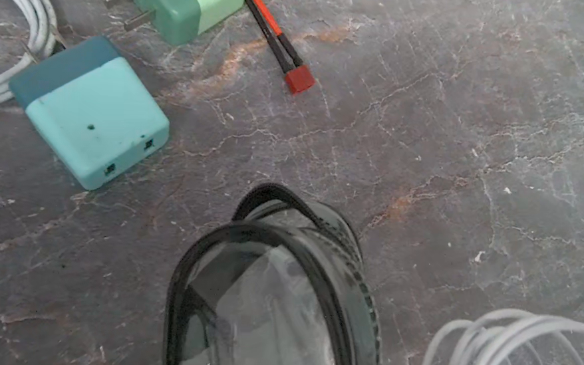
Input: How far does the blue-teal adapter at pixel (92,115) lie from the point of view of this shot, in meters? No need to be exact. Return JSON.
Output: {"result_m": 0.19}
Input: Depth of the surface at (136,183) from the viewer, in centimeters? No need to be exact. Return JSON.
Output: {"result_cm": 21}
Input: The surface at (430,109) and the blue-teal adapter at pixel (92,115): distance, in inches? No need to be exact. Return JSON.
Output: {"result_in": 7}
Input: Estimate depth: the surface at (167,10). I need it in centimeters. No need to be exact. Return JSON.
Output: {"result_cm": 21}
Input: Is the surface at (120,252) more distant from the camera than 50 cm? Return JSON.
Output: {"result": false}
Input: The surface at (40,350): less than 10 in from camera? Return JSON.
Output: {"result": true}
